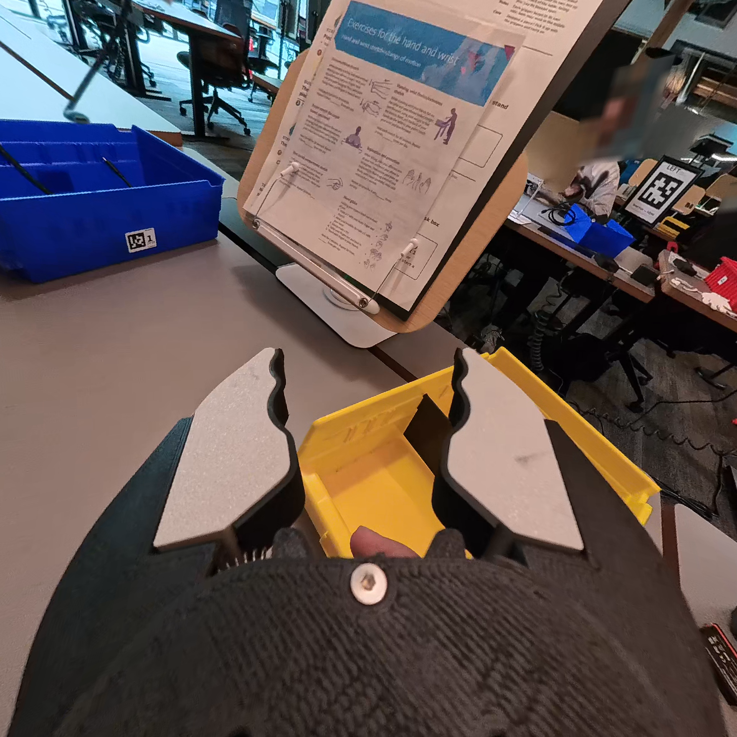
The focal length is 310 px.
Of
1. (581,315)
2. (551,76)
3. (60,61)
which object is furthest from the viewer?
(581,315)

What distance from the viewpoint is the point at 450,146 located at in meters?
0.34

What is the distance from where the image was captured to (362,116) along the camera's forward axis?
36.6 centimetres

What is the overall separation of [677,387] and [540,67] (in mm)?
3027

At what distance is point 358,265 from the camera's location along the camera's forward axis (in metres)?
0.38

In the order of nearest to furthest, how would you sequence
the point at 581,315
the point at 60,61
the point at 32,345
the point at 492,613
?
the point at 492,613
the point at 32,345
the point at 60,61
the point at 581,315

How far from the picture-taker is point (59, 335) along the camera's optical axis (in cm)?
33.7

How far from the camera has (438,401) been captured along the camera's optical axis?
379 millimetres

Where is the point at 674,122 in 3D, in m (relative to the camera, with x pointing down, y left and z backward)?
(-3.379, -4.201, -4.243)

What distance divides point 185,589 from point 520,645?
53mm

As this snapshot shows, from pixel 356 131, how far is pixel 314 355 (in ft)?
0.92

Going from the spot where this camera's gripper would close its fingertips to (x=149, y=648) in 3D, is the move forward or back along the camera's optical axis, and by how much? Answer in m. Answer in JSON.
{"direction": "back", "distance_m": 0.102}

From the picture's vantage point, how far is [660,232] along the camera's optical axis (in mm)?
2616

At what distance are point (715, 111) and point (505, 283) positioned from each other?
5.42 metres

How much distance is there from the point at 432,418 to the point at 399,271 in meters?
0.18

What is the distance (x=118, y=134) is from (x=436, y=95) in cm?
52.8

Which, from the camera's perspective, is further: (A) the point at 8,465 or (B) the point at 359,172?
(B) the point at 359,172

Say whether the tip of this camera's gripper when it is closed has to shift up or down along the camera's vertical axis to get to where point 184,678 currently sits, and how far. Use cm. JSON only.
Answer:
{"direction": "down", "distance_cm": 4.9}

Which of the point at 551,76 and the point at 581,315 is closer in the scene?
the point at 551,76

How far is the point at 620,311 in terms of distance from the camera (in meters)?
1.69

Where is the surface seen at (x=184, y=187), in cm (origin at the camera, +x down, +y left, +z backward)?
(-25.8, 26.3, -44.1)

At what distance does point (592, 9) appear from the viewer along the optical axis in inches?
11.43

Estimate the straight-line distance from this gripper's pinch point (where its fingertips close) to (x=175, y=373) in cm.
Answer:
30.0

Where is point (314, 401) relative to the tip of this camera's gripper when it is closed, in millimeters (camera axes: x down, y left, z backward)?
(49, 66, -238)

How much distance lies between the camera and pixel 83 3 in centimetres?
294.9

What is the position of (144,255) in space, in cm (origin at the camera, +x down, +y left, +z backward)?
(-16.9, 33.5, -46.2)

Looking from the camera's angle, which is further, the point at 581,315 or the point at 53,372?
the point at 581,315
